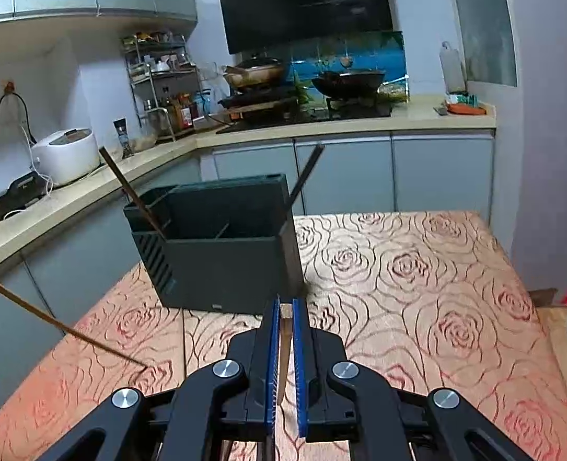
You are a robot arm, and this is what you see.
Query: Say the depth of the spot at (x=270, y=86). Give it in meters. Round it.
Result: About 1.34 meters.
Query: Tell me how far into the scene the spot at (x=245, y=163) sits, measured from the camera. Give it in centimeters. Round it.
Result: About 129 centimeters.
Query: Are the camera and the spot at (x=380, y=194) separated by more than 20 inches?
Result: Yes.
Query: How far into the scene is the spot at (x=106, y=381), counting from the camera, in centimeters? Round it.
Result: About 32 centimeters.
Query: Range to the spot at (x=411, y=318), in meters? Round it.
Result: About 0.35 meters.
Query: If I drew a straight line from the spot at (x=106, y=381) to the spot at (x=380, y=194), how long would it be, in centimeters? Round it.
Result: About 108 centimeters.
